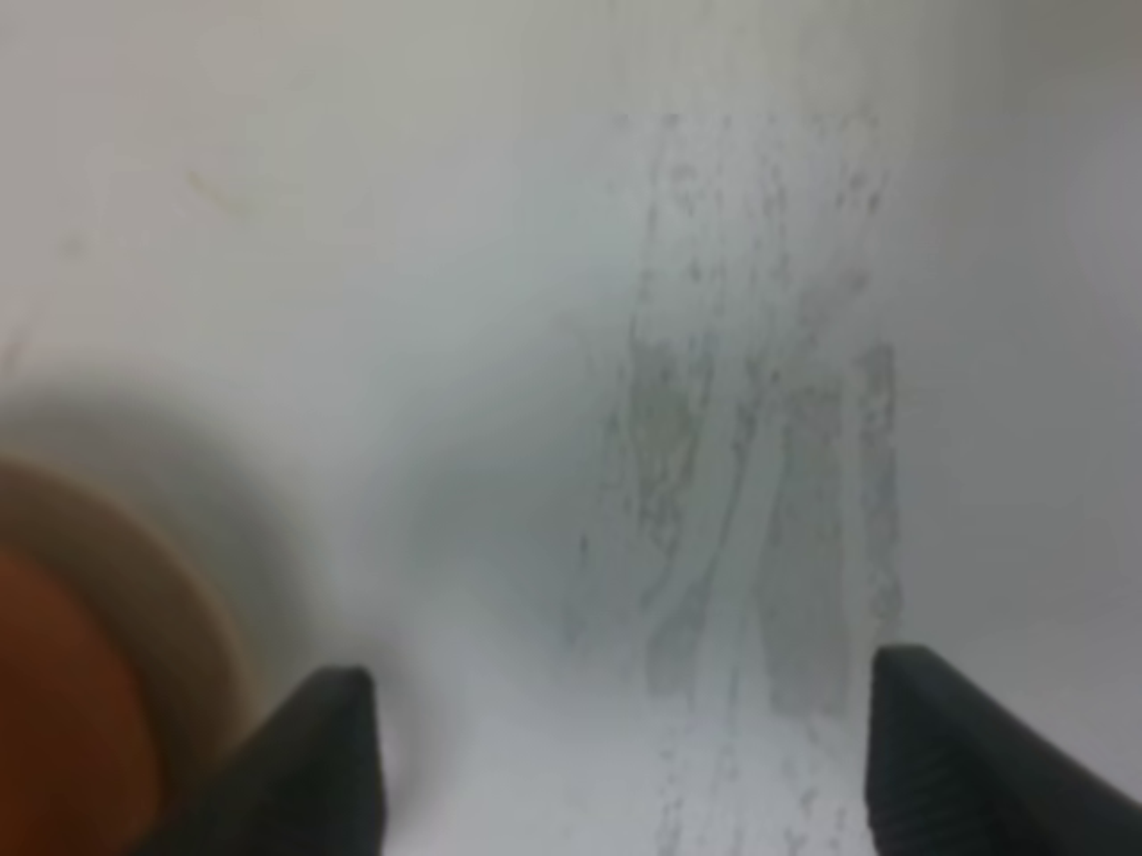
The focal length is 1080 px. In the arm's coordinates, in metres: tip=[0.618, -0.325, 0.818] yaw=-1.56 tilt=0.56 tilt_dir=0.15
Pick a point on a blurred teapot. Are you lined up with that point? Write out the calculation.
Blurred teapot: pixel (45, 714)
Spot straight below the gripper: (608, 668)
Error right in the picture ~ -0.082 m
Error up in the picture ~ -0.005 m
Picture right, in the arm's axes = (cos(yaw), sin(yaw)) = (cos(-1.56), sin(-1.56)) = (0.011, -1.000)
Picture up, in the arm's axes = (-sin(yaw), cos(yaw)) = (1.000, 0.011)
Move = error right * picture right + error up * picture up = -0.082 * (0.011, -1.000) + (-0.005) * (1.000, 0.011) = (-0.006, 0.082) m
Target = tip + move = (0.618, -0.325) + (-0.006, 0.082) = (0.612, -0.243) m
Distance to move = sqrt((-0.006)**2 + 0.082**2) = 0.082 m
Lined up (within 0.02 m)? 0.082 >= 0.02, so no
